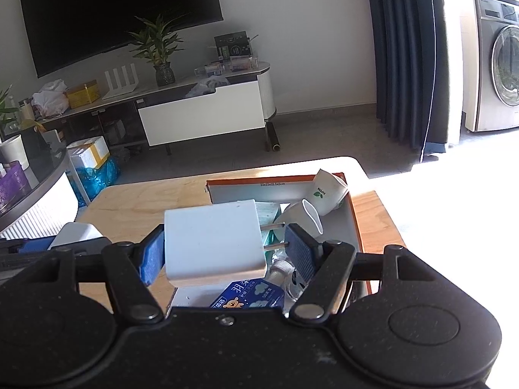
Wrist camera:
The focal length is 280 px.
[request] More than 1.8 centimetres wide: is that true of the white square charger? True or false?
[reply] true
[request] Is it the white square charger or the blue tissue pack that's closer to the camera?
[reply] the white square charger
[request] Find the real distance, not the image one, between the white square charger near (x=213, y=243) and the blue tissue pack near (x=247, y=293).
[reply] 18.8 centimetres
